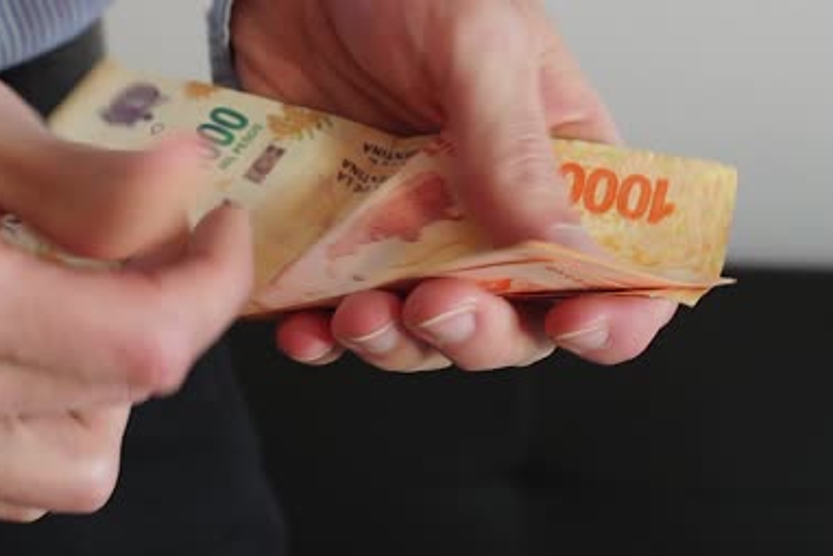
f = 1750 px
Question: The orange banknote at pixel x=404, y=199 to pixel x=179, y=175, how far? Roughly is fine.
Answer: 5 inches

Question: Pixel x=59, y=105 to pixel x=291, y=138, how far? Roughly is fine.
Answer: 2 inches

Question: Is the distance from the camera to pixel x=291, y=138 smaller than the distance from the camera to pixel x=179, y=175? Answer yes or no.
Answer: no

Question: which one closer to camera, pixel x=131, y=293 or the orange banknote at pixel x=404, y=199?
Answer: pixel x=131, y=293

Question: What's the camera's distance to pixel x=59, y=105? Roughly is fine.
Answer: 15 inches

